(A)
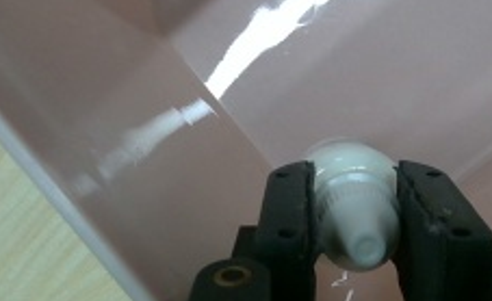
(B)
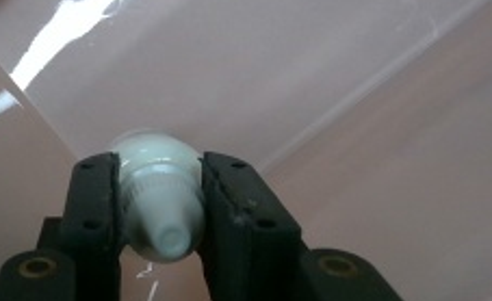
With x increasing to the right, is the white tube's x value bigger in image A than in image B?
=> Yes
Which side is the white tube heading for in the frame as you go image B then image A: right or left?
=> Right
